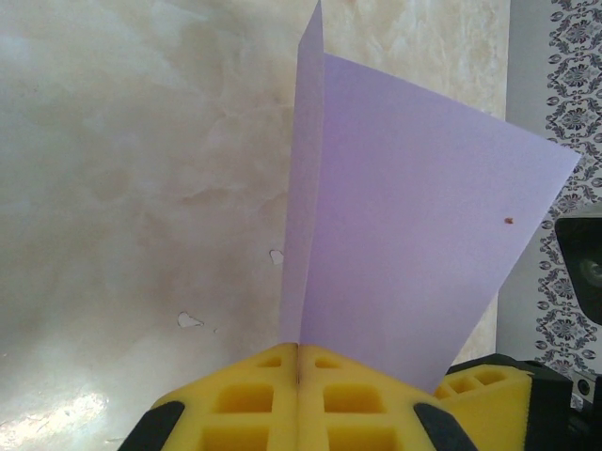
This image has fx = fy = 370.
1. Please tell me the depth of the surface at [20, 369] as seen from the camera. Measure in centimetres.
9.8
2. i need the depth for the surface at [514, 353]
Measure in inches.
22.0
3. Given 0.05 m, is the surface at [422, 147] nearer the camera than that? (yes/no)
no
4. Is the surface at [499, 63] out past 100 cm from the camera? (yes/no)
no
